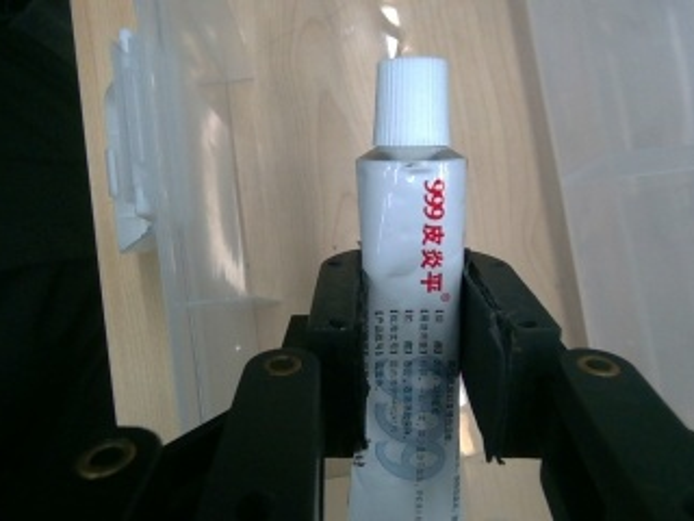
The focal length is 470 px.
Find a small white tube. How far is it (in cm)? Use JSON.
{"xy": [410, 170], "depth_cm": 8.7}
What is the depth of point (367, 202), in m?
0.091
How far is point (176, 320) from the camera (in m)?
0.158
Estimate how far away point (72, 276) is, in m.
0.251
